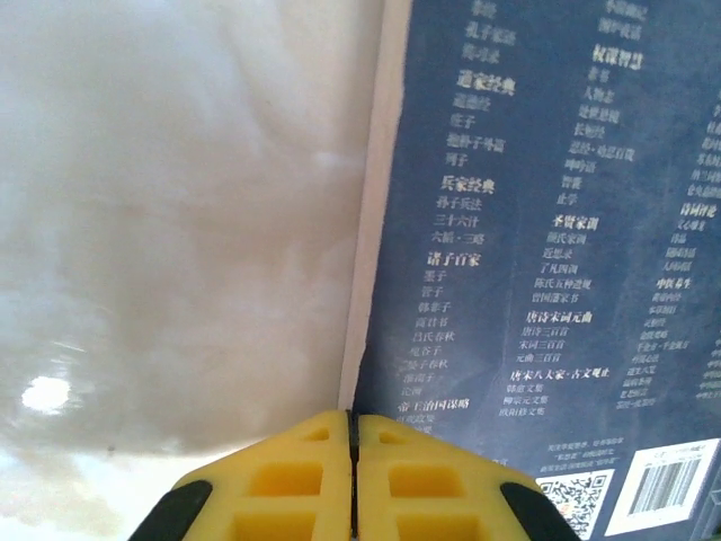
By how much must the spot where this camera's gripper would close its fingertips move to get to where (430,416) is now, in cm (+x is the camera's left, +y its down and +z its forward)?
(-1.6, -0.4, 0.1)

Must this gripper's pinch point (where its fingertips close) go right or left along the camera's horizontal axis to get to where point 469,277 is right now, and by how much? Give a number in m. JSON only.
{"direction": "right", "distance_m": 0.022}

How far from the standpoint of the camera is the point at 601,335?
0.099 m

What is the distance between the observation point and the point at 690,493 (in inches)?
5.11

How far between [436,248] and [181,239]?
1.81 inches

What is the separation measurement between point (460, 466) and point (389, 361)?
0.026 meters

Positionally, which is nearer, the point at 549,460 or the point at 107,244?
the point at 107,244

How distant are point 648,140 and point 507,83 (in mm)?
33

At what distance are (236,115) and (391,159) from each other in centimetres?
2.7

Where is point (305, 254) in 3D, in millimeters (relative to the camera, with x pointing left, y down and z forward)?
(9, -4, 84)

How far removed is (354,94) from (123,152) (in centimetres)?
3.9

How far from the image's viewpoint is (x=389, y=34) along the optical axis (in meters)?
0.075

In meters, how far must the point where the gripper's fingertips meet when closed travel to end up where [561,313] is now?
0.051

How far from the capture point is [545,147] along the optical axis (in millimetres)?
83

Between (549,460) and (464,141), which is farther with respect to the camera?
(549,460)

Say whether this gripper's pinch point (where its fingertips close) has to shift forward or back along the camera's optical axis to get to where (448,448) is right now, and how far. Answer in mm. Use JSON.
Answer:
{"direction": "back", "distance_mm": 20}

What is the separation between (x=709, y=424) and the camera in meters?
0.121

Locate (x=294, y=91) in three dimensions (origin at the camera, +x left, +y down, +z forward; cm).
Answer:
(1.0, -3.1, 7.4)

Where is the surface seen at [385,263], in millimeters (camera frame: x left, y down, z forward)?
(-6, -2, 84)

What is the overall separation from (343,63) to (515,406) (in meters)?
0.080

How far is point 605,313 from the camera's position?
0.098 metres

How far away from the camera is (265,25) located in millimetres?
70

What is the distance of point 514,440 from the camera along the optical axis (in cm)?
10.2

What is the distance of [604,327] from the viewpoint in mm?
99
